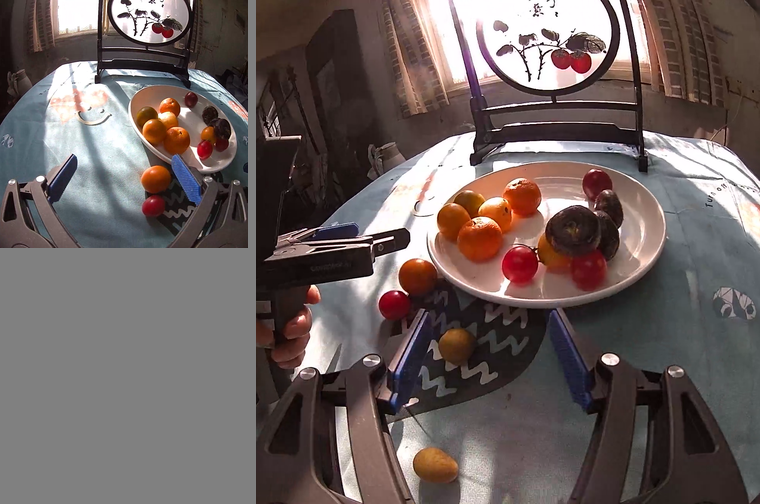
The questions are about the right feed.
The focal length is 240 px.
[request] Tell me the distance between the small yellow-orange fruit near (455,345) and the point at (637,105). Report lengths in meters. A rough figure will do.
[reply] I'd say 0.47m.
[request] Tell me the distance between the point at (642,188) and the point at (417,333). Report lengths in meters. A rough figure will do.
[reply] I'd say 0.28m.
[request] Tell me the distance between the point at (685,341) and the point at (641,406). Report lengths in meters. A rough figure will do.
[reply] I'd say 0.06m.
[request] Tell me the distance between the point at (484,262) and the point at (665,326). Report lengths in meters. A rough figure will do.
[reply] I'd say 0.18m.
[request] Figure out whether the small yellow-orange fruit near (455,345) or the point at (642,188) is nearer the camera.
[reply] The small yellow-orange fruit near (455,345) sits closer.
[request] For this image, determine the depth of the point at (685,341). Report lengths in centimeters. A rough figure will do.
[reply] Depth: 14cm.
